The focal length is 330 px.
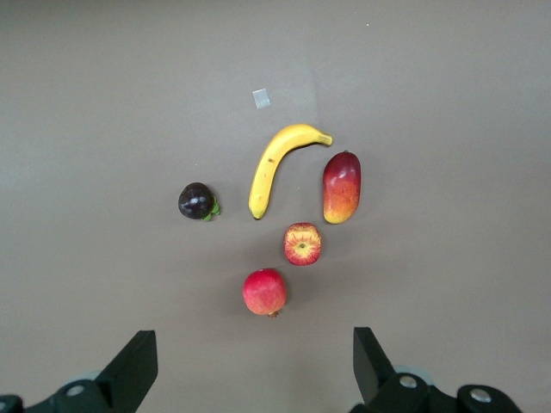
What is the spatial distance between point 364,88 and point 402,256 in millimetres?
309

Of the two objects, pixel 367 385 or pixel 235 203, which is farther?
pixel 235 203

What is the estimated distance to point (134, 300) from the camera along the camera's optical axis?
2.072ft

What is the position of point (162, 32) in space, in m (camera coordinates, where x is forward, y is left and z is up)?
(0.561, 0.197, 0.302)

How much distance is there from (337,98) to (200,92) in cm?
23.8

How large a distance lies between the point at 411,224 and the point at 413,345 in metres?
0.238

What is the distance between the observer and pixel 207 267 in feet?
2.034

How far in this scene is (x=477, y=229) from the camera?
0.601m

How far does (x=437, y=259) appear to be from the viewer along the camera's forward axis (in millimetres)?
611

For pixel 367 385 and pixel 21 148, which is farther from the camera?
pixel 21 148

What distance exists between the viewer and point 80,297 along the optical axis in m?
0.632

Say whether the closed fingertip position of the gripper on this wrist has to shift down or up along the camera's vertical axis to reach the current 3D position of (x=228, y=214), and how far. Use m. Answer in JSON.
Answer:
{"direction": "up", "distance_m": 0.054}

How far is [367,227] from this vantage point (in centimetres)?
60.5

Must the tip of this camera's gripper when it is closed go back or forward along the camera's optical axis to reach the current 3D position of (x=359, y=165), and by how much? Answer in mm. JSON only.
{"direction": "forward", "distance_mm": 389}

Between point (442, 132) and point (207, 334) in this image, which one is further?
point (207, 334)

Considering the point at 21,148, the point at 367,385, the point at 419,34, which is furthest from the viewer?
the point at 21,148

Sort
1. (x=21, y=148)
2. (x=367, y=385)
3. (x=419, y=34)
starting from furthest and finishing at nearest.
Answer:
(x=21, y=148)
(x=419, y=34)
(x=367, y=385)

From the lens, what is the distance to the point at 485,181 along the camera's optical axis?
589 millimetres

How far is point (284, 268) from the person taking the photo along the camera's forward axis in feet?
2.029

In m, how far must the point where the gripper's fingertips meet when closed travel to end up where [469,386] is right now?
0.093

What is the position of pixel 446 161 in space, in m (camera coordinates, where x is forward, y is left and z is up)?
(0.585, -0.296, 0.086)

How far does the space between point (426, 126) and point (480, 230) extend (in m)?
0.213

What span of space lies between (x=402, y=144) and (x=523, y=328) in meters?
0.421

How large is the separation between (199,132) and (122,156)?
5.71 inches

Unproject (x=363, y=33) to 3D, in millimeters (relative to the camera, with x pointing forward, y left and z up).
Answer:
(558, -144, 297)

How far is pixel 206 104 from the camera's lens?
0.578m

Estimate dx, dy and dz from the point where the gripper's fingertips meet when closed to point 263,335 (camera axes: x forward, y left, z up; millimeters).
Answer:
(474, 19, -179)
